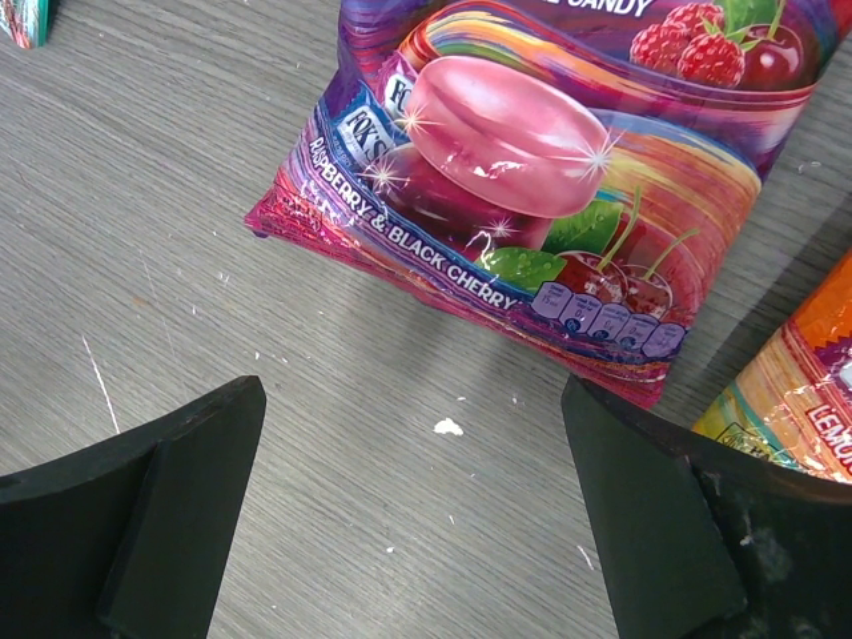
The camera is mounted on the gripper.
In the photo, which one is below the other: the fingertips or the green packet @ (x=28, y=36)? The fingertips appear below the green packet @ (x=28, y=36) in the photo.
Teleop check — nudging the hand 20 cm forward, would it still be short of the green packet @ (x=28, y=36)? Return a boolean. False
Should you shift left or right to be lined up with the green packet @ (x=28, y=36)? Left, as far as I can tell.
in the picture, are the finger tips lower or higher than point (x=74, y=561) The finger tips are higher in the picture.
